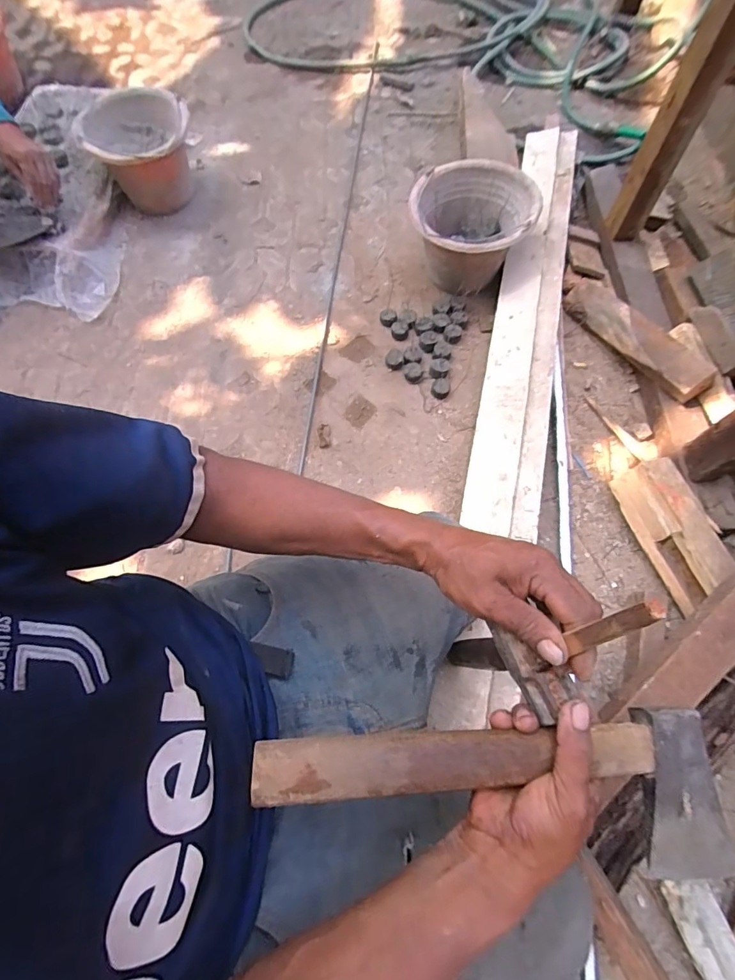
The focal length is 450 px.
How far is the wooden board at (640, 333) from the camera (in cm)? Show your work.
Edge pixels: (569, 290), (706, 390)
True size ≈ 32.3 cm
Size in pixels = √((706 − 569)² + (390 − 290)²) = 170 px
Distance = focal length × true size ÷ size in pixels = 450 × 32.3 ÷ 170 = 85.5 cm
